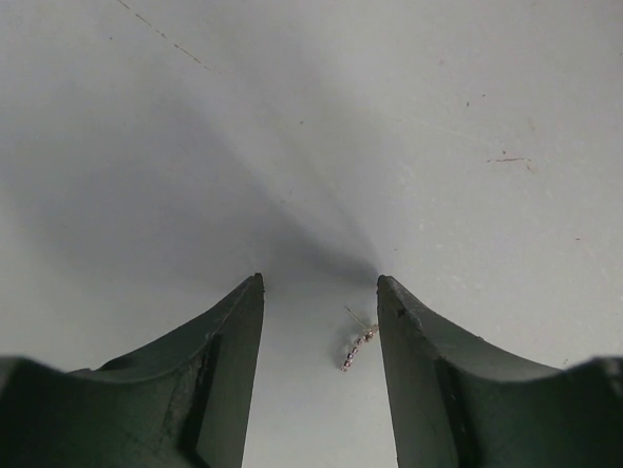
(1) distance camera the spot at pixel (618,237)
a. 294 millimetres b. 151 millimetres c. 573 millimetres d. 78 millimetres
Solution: b.
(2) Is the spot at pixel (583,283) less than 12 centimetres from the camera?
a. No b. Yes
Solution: a.
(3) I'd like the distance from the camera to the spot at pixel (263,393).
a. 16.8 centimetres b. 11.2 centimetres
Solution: a.
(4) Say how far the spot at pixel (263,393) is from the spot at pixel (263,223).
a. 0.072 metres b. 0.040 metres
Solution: a.
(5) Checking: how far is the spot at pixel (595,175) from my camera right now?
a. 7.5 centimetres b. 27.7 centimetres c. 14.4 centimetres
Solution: c.
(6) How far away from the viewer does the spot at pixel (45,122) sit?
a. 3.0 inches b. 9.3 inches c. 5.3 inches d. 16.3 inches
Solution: c.
